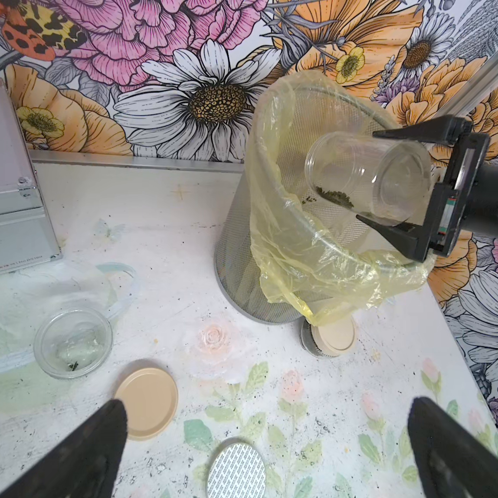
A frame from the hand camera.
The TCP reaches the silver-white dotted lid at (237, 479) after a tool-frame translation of forty-seven millimetres to the left, three hundred forty millimetres down and one hundred fifty-six millimetres forward.
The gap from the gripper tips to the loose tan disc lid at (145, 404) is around three hundred sixty millimetres.
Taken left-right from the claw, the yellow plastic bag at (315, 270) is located forty-one millimetres to the right.
